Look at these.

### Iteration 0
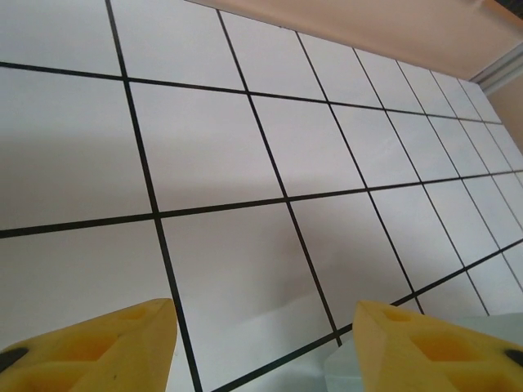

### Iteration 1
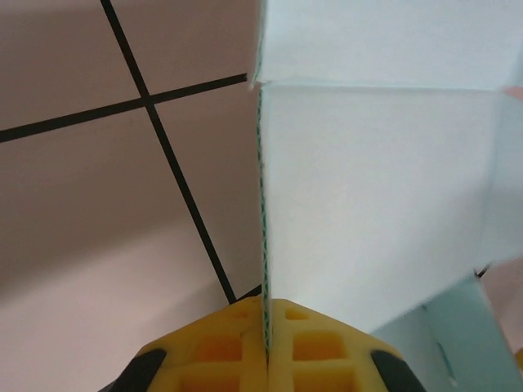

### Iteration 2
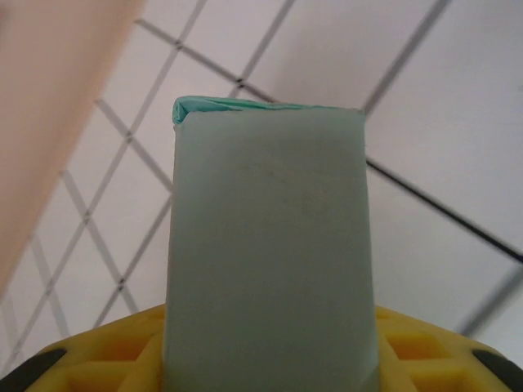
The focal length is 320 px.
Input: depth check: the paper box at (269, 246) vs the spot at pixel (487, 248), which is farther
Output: The spot at pixel (487, 248).
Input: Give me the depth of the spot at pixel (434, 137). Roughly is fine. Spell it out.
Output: Fifteen centimetres.
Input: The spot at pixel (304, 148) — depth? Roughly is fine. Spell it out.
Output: Seven centimetres.
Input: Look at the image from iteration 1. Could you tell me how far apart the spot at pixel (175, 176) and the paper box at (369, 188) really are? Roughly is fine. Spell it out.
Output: Eight centimetres.
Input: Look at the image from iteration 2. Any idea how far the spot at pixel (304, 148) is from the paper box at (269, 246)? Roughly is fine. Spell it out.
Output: Two centimetres.
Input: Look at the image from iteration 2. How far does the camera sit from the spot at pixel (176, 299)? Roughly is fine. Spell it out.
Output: Six centimetres.
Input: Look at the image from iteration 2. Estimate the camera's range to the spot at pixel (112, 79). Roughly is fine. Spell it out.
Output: Thirty-six centimetres.
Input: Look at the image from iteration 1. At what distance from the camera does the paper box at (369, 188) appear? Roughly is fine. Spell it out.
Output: Thirteen centimetres.
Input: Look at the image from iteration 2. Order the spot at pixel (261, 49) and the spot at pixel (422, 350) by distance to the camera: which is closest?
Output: The spot at pixel (422, 350).
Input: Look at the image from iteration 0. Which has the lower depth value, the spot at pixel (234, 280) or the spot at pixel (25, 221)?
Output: The spot at pixel (25, 221).
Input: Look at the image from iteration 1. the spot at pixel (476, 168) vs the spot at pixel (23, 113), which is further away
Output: The spot at pixel (476, 168).
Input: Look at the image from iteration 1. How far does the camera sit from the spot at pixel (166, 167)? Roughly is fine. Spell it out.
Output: Fourteen centimetres.
